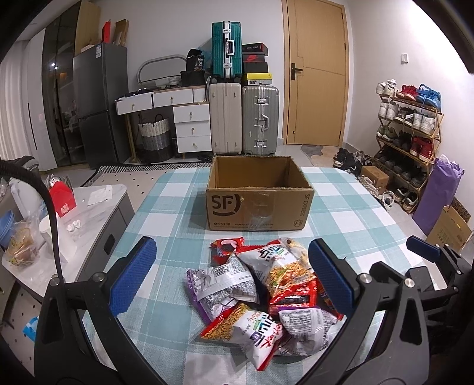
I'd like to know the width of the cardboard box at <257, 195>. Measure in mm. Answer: 209mm.
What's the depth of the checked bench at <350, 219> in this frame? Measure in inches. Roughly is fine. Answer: 15in.
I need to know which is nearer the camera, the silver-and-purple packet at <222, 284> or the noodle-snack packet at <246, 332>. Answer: The noodle-snack packet.
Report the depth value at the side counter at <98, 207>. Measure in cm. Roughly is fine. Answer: 61cm.
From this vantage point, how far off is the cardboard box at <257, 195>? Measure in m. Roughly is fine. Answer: 0.34m.
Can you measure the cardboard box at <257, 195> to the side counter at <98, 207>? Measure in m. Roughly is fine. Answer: 0.67m.
